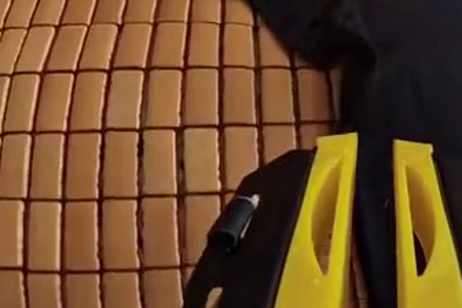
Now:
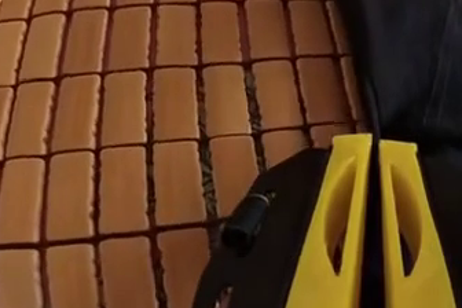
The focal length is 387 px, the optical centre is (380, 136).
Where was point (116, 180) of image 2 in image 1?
[198, 45]
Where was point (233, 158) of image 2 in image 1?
[273, 42]
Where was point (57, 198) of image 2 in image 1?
[157, 51]
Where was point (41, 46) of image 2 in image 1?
out of view
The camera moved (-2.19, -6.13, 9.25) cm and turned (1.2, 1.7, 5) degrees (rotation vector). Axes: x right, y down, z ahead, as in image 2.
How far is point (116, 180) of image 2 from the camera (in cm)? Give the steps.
In image 1: (198, 45)
Lens distortion: too large to triangulate
Depth ≈ 13.6 cm
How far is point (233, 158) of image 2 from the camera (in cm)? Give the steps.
In image 1: (273, 42)
Lens distortion: too large to triangulate
Depth ≈ 16.0 cm
